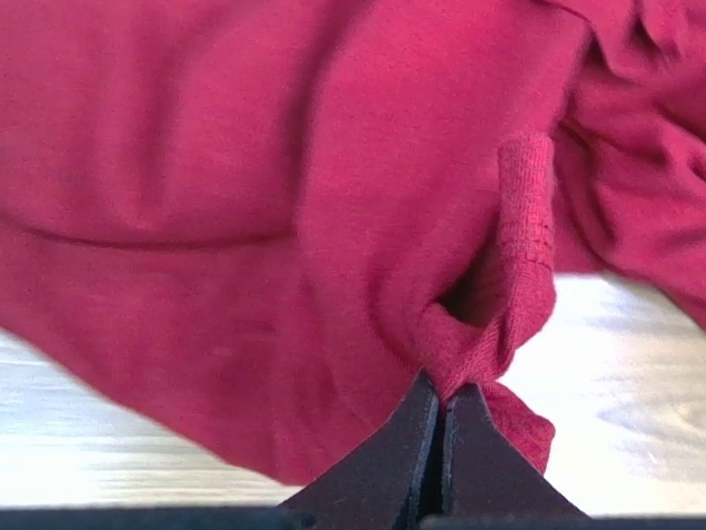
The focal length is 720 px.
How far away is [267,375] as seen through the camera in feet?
0.84

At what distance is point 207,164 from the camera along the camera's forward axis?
0.24m

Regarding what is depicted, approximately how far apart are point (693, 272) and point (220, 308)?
182 mm

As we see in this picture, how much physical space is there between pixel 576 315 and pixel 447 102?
11.0 centimetres

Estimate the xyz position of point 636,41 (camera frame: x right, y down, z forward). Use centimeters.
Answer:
(10.4, -8.3, 25.6)

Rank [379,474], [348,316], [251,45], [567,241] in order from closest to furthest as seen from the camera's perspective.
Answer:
[379,474], [348,316], [251,45], [567,241]

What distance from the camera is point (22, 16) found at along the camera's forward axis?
24.0 centimetres

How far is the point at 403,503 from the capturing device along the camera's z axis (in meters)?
0.08

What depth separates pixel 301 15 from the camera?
0.25m

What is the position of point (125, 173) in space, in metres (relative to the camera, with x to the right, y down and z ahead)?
(-0.069, -0.028, 0.239)

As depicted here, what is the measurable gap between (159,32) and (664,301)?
8.68 inches

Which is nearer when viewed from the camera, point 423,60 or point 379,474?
point 379,474

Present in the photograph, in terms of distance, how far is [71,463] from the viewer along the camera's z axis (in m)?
0.26

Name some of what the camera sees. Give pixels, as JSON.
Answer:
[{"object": "red cloth", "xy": [480, 304]}]

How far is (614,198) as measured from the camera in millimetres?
270

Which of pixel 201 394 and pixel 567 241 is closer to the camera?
pixel 201 394

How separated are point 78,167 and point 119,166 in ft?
0.04

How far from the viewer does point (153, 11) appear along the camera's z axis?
0.25 meters
